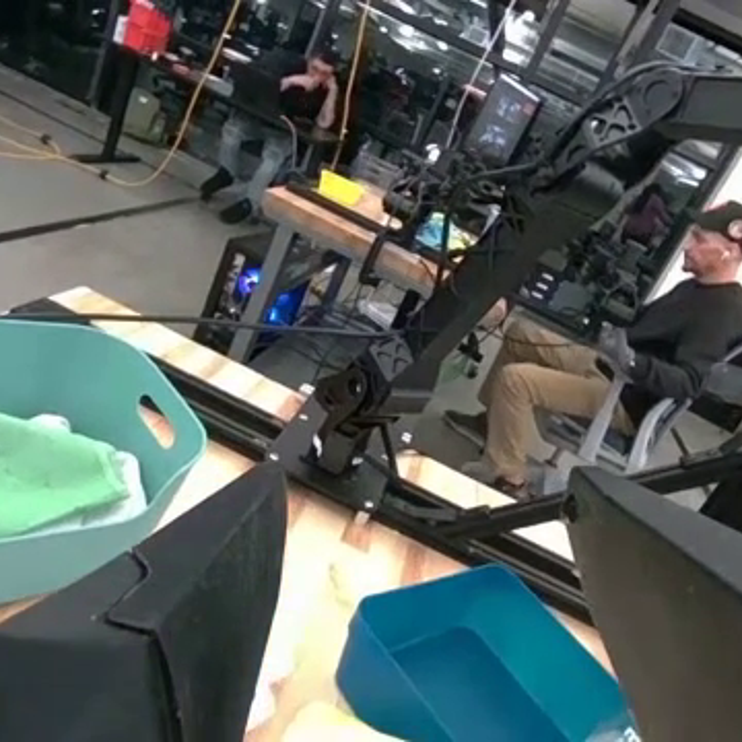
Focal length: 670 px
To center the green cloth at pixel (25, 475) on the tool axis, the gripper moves 24.2 cm to the left and 15.5 cm down.
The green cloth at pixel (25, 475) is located 41.0 cm from the end effector's fingertips.
